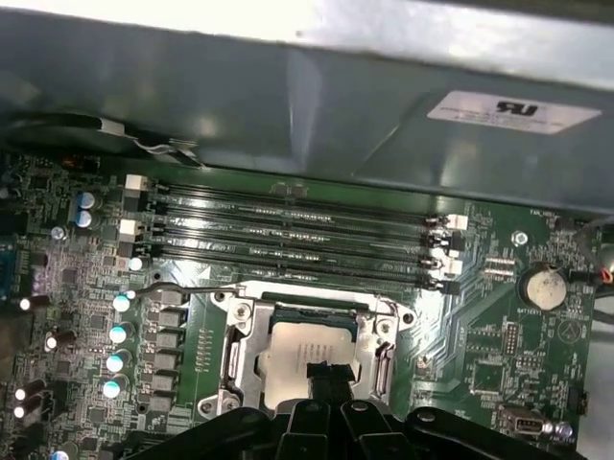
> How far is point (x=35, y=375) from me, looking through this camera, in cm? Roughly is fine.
Roughly 19 centimetres.
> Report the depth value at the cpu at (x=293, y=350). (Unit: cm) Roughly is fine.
Its depth is about 18 centimetres.
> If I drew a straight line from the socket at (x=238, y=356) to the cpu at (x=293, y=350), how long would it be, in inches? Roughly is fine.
Best guess: 1 inch.
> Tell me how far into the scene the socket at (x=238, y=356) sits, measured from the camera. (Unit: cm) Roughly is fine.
It's 19 centimetres away.
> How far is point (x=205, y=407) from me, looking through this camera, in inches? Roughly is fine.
Point (x=205, y=407) sits about 7 inches away.
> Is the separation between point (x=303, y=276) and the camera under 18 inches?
Yes
